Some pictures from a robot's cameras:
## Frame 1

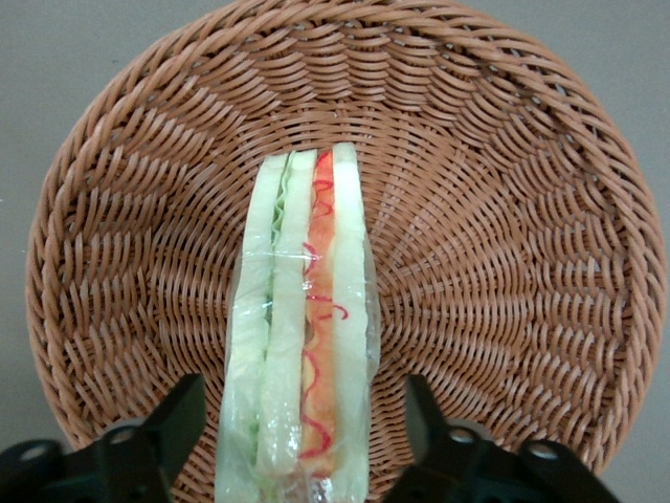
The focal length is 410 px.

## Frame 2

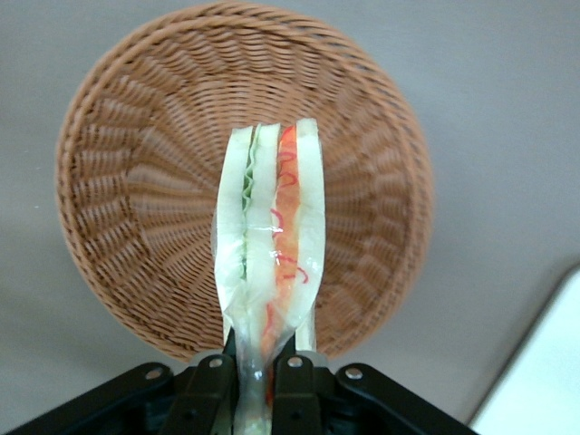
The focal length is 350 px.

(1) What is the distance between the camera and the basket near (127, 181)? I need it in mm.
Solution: ~313 millimeters
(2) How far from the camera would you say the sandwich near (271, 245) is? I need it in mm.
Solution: ~135 millimeters
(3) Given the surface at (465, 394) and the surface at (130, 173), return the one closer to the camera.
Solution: The surface at (130, 173)
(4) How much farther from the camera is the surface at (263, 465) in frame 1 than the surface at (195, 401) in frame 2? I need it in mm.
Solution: 30 millimeters
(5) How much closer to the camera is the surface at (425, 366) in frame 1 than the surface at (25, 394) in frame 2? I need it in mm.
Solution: 170 millimeters
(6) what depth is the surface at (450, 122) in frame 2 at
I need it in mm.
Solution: ~292 millimeters
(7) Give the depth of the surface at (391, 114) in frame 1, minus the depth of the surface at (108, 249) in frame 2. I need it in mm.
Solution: -97 millimeters
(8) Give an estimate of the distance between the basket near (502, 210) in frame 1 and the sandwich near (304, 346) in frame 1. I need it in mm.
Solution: ~138 millimeters
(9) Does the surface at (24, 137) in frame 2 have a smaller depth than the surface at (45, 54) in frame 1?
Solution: No
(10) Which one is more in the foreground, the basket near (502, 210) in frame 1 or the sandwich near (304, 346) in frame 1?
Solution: The sandwich
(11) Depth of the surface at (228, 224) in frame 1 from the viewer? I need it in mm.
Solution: ~221 millimeters
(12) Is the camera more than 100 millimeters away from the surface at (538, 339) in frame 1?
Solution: Yes
